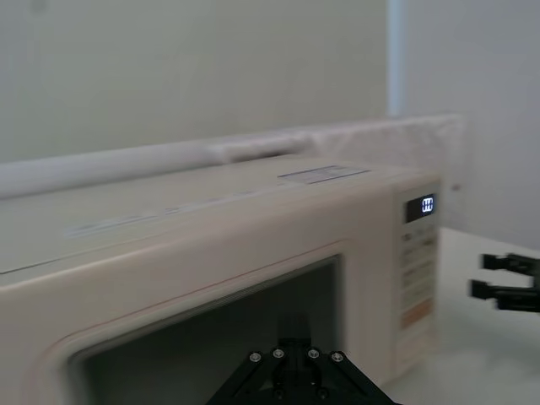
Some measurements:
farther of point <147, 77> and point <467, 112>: Point <467, 112>
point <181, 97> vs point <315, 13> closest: Point <181, 97>
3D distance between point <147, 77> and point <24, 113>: 18 cm
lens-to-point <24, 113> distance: 47 cm
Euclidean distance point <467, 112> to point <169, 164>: 76 cm
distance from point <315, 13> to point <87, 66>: 48 cm
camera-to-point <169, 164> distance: 50 cm
